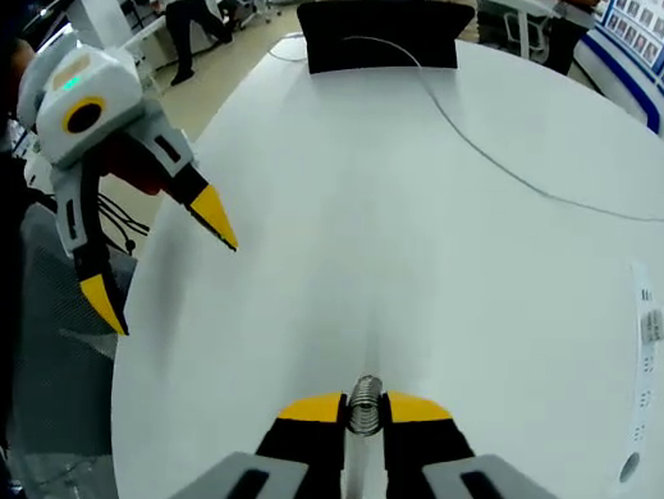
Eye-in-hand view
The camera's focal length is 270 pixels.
| the surface at (x=389, y=253) depth beyond the surface at (x=349, y=436) (centimeters) | 5.2 |
| the surface at (x=434, y=213) distance from viewpoint (centimeters) | 22.1 |
| the spring at pixel (x=363, y=406) depth value (centimeters) | 10.2 |
| the surface at (x=421, y=371) distance from lens (centimeters) | 17.1 |
| the surface at (x=516, y=106)-the surface at (x=283, y=50) closer to camera | surface at (x=516, y=106) |
| the surface at (x=344, y=158) depth (from camera) (centimeters) | 25.9 |
| d(the surface at (x=283, y=50), the spring at pixel (x=363, y=406)) (centimeters) | 54.3 |
| the surface at (x=421, y=371) distance from the surface at (x=349, y=436) (centimeters) | 7.2 |
